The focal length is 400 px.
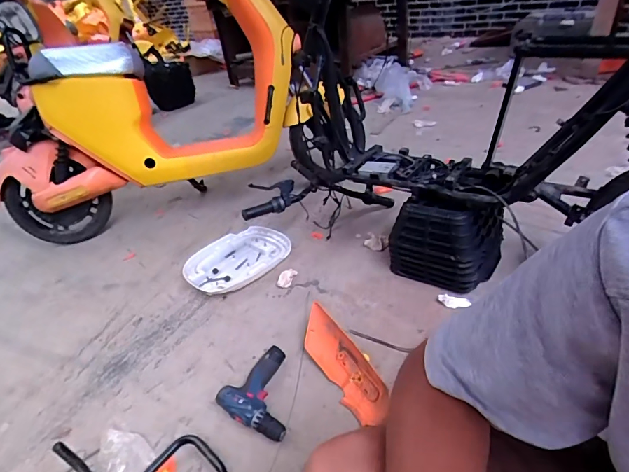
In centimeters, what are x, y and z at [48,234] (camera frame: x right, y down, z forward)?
(-106.1, -0.4, 159.6)

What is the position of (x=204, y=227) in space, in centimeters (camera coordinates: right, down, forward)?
(-44.1, -3.2, 160.9)

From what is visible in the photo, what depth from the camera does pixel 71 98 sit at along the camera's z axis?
135.0cm

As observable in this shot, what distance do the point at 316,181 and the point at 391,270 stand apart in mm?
430

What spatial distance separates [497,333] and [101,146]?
5.000 feet

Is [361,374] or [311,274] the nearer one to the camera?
[361,374]

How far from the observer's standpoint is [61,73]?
1315mm

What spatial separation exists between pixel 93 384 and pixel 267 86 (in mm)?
1158

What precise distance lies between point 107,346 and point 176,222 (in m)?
0.673

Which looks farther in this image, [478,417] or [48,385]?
[48,385]

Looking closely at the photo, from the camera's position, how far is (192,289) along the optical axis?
1286mm

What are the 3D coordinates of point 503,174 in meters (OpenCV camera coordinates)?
(0.489, -0.158, 1.031)

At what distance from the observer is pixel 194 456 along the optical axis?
2.703ft

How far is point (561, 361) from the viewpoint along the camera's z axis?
0.834 feet

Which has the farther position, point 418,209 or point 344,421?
point 418,209

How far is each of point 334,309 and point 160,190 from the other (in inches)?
46.92

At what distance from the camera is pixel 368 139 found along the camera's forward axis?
225.5 cm

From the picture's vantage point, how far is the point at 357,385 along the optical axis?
35.70 inches

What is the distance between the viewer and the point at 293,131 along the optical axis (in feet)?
5.500

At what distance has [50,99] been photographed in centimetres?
133.0

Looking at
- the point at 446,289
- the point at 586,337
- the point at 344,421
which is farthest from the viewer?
the point at 446,289

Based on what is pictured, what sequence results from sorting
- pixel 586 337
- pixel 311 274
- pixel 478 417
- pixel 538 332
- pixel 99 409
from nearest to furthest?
pixel 586 337, pixel 538 332, pixel 478 417, pixel 99 409, pixel 311 274

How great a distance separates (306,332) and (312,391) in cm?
14.6
